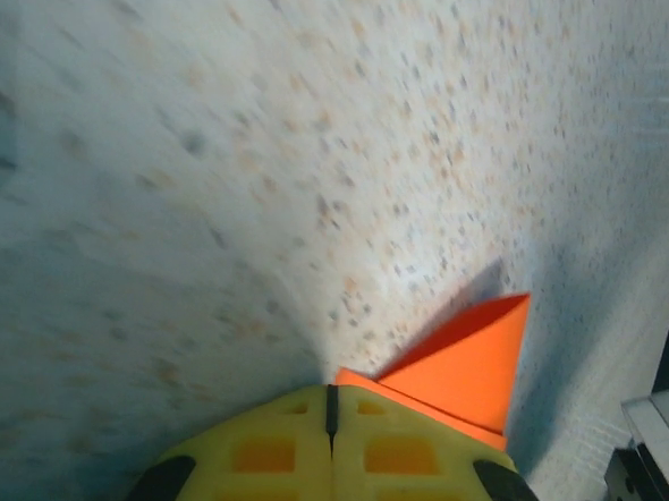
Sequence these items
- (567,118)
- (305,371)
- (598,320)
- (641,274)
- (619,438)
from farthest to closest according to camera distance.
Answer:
1. (619,438)
2. (641,274)
3. (598,320)
4. (567,118)
5. (305,371)

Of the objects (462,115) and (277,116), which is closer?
(277,116)

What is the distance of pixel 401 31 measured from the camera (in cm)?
8.6

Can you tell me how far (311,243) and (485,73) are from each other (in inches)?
2.63

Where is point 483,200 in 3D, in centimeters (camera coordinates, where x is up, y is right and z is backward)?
(1.4, 4.2, -12.6)

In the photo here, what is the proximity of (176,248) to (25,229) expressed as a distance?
1.9cm

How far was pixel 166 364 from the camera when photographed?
0.07 meters

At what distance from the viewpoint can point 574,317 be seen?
224mm

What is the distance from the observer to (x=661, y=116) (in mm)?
254

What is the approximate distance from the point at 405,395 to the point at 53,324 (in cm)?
8.5

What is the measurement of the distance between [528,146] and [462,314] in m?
0.06

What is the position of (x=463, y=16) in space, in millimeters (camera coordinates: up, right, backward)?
(53, 29, -98)

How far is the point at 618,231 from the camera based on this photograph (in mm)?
247

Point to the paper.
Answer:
[463,367]

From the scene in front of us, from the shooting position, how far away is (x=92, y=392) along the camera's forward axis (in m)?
0.06

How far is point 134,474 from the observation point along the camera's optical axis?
67 mm

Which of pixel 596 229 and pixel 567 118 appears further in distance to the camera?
pixel 596 229

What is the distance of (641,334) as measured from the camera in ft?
1.31
